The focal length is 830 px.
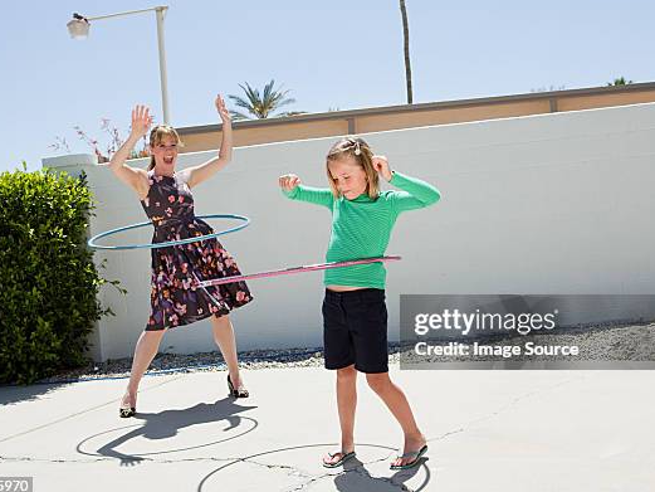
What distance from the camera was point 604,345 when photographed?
611 cm

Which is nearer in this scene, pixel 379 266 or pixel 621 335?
pixel 379 266

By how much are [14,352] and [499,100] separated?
32.3ft

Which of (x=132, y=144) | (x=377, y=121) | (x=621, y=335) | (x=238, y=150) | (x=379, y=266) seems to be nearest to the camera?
(x=379, y=266)

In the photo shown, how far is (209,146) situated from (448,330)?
894 cm

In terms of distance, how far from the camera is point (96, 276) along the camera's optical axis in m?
7.20

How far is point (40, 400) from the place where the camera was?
6.01 m

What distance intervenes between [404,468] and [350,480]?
0.26 meters

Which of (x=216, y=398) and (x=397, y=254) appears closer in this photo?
(x=216, y=398)

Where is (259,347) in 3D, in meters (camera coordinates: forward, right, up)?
(7.52, -0.61, -0.92)

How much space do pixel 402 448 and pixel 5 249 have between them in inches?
162

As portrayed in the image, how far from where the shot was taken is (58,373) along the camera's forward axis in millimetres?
7125

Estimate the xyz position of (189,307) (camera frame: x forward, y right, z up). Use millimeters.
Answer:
(5308, -883, -393)

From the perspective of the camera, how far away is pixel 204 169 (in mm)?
5488

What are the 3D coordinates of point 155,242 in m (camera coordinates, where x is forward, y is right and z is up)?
(5.37, -1.11, 0.02)

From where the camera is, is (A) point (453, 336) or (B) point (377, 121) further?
(B) point (377, 121)

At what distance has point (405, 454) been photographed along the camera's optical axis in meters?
3.72

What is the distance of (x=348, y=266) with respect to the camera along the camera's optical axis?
3.67 meters

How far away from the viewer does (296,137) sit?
1496 centimetres

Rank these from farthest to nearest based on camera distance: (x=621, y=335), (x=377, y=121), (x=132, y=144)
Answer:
(x=377, y=121) → (x=621, y=335) → (x=132, y=144)

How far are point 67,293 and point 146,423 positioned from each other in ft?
7.60

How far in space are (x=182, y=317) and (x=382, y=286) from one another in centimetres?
194

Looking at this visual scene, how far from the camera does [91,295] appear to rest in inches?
284
